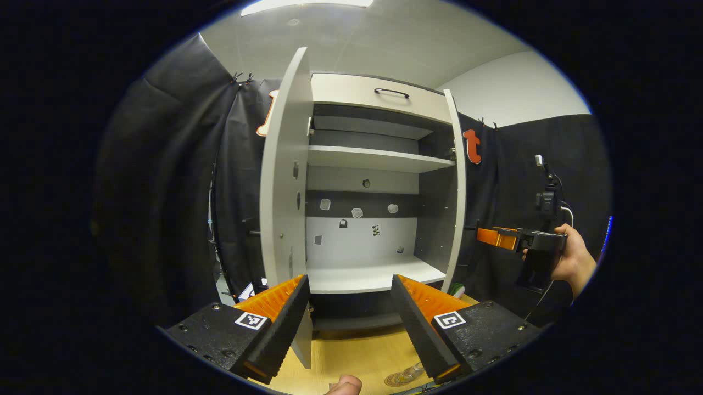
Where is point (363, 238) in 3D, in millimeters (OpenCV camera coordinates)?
(54, 182, 711)

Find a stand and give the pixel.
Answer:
[546,197]

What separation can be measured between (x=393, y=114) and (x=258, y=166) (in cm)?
59.0

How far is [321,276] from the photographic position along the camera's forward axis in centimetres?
53.5

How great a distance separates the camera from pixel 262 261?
2.248 feet

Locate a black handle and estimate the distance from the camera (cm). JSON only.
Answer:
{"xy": [392, 91], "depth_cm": 44.2}

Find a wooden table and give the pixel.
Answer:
[351,353]

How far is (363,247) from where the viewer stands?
2.333 feet

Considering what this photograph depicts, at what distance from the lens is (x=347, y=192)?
70.7 cm

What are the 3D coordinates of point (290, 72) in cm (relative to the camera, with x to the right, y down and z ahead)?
(-8.0, -19.5, 16.5)

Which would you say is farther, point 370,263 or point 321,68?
point 321,68

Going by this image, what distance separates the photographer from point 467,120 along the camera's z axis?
2.640 feet

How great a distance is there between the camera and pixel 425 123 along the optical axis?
516 millimetres

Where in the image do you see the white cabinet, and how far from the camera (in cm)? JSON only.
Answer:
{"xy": [362, 159], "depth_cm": 54.9}

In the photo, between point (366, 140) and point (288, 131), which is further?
point (366, 140)

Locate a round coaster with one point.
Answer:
(394,379)

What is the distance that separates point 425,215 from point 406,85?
583 millimetres

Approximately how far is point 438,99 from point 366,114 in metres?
0.29

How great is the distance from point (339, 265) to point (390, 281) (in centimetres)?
22.2

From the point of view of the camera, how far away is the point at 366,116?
51.3cm

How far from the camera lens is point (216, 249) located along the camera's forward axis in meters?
0.61

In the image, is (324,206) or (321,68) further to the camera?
(321,68)
